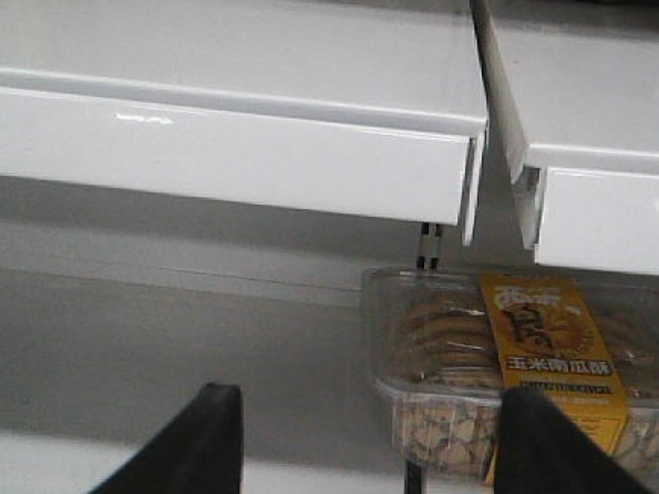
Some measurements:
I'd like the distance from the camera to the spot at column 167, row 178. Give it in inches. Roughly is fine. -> 10 in or so.
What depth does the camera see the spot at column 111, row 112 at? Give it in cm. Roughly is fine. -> Its depth is about 24 cm.
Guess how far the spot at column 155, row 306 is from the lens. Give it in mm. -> Looks like 672 mm.
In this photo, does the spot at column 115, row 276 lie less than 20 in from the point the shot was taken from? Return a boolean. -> False
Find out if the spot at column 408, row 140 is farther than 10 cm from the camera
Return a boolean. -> True
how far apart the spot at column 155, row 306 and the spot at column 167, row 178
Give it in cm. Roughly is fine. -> Straight line: 45 cm.
